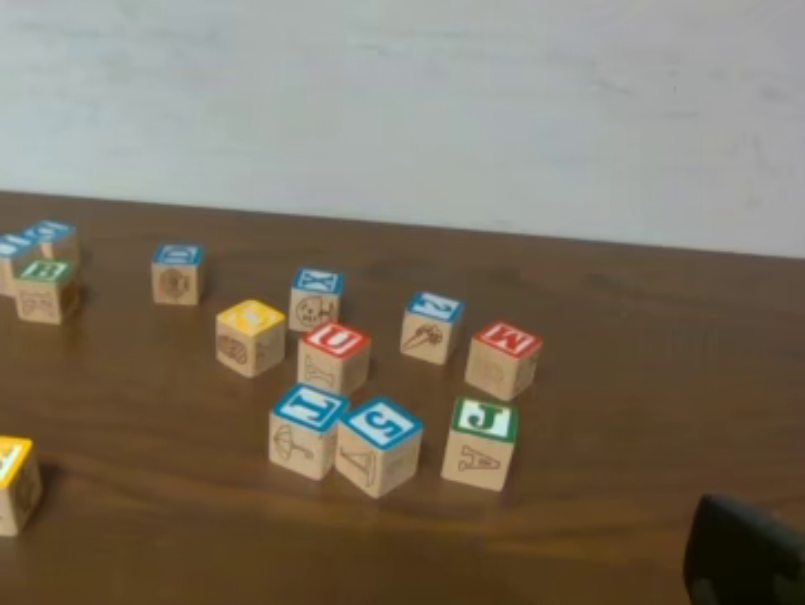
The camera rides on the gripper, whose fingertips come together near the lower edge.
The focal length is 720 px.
Q: How far are the gripper fingertips from the green block located at [488, 419]?
A: The straight-line distance between the gripper tips and the green block located at [488, 419] is 270 millimetres.
